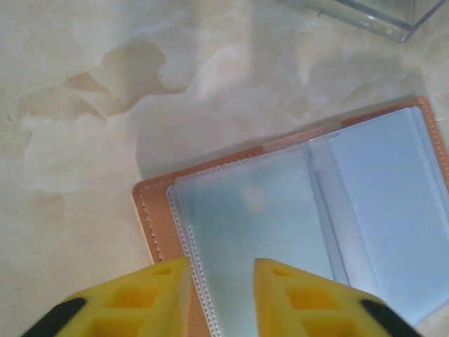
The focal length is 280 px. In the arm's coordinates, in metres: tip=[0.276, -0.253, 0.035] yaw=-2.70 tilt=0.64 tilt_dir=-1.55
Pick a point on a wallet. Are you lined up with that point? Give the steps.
Wallet: at (342, 200)
Spot straight below the gripper: (210, 262)
Error right in the image ≈ 0.061 m
Error up in the image ≈ 0.024 m
Image right, in the arm's axes = (cos(yaw), sin(yaw)) = (cos(-2.70), sin(-2.70)) = (-0.904, -0.427)
Image up, in the arm's axes = (-sin(yaw), cos(yaw)) = (0.427, -0.904)
Move = error right × image right + error up × image up = 0.061 × (-0.904, -0.427) + 0.024 × (0.427, -0.904) = (-0.045, -0.048) m
New position = tip + move = (0.276, -0.253) + (-0.045, -0.048) = (0.231, -0.301) m
Length of the move = √((-0.045)² + (-0.048)²) = 0.066 m
Lined up (within 0.02 m)? 0.066 ≥ 0.02, so no
